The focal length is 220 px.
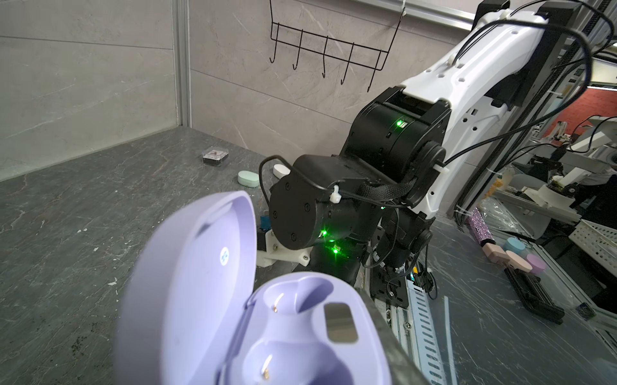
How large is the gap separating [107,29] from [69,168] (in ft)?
1.063

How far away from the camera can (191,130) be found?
772 millimetres

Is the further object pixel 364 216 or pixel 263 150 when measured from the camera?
pixel 263 150

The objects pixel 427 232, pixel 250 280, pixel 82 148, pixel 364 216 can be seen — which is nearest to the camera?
pixel 250 280

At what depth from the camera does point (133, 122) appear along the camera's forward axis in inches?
25.62

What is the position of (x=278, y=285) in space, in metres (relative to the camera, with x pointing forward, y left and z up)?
(0.077, 0.011, -0.034)

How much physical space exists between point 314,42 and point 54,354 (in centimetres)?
73.8

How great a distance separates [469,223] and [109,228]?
0.921m

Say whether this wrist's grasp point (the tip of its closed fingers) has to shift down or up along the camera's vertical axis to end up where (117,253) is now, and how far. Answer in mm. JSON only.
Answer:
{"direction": "down", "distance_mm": 58}

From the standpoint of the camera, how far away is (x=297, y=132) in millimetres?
752

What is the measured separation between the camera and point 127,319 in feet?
0.158

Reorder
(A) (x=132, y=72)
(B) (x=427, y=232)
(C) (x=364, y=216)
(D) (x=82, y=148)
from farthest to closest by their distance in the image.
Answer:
(A) (x=132, y=72), (D) (x=82, y=148), (B) (x=427, y=232), (C) (x=364, y=216)

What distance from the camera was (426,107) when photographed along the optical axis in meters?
0.202

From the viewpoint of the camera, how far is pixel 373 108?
0.213m

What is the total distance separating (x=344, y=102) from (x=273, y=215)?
564mm

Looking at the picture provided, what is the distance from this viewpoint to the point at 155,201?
46.2 centimetres

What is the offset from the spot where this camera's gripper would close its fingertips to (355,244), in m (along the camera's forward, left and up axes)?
(0.129, -0.050, -0.010)

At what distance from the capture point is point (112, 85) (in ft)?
1.864

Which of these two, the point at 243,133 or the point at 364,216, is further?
the point at 243,133

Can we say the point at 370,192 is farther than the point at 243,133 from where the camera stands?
No

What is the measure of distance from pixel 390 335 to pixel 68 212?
55.9cm

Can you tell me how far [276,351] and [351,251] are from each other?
6.78 inches

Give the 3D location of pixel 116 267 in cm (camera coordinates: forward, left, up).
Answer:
(33.2, 29.6, -12.3)

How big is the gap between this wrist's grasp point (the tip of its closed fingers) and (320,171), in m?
0.087

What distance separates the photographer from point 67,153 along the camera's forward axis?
521mm

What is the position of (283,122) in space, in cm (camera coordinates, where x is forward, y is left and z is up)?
(74.9, 8.6, 19.5)

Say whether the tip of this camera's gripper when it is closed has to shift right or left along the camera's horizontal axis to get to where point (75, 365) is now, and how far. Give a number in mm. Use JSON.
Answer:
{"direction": "left", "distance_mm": 256}
